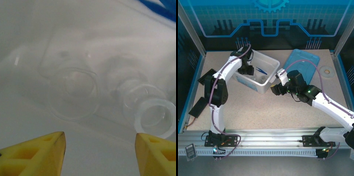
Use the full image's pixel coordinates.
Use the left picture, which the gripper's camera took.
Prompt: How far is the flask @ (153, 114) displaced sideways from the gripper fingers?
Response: For the flask @ (153, 114): 7cm to the right.

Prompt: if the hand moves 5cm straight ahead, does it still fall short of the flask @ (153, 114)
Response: Yes

